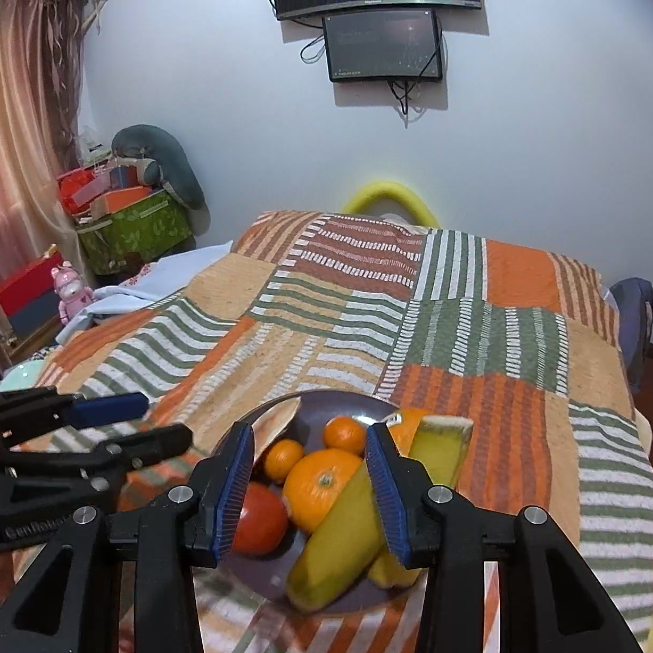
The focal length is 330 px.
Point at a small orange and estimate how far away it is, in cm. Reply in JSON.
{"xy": [285, 452], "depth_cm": 23.3}
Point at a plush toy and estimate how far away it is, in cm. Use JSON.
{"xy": [69, 287], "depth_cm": 76.9}
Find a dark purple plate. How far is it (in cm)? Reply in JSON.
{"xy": [264, 575], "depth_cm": 18.5}
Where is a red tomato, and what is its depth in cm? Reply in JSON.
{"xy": [262, 527], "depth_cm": 18.3}
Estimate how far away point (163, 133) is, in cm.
117.4
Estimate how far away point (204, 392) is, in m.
0.322
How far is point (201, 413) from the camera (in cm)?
30.6
